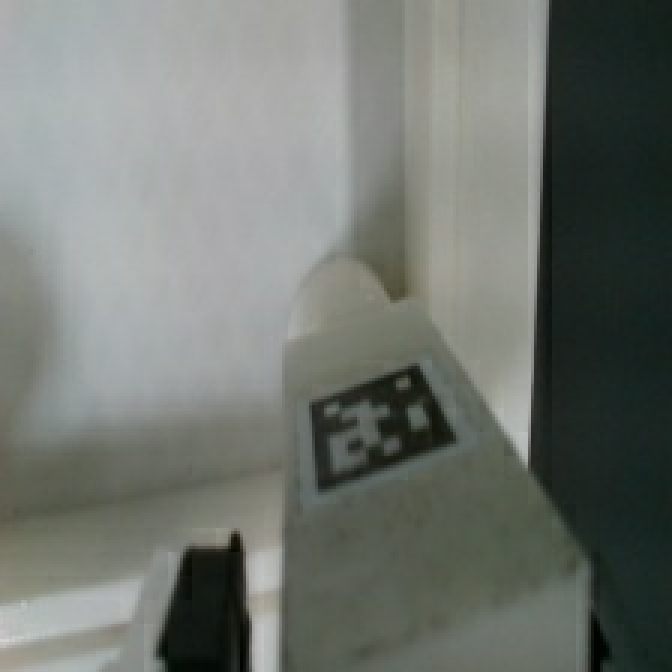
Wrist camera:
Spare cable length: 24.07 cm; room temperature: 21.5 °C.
please estimate depth for the surface at x=130, y=82
Tell me briefly.
Answer:
Looks like 4.7 inches.
Of the surface at x=94, y=199 and the surface at x=550, y=541, which sits deeper in the scene? Answer in a sentence.
Answer:
It would be the surface at x=94, y=199.
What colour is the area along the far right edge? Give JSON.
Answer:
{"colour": "black"}
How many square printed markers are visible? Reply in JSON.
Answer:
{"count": 1}
Depth check: which is nearer the camera, the spot located at x=376, y=421 or the surface at x=139, y=46? Answer in a sentence.
Answer:
The spot located at x=376, y=421 is in front.
How far does the camera sit from the surface at x=604, y=157? Tell me briefly.
Answer:
Looks like 5.6 inches.
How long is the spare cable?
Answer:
24.07 cm
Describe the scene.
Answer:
A pale, block-like part with a square printed marker on it reaches toward a corner of a white surface with raised edges. A dark area runs down the right side, and a small black part is visible near the bottom left. The picture is somewhat blurry.
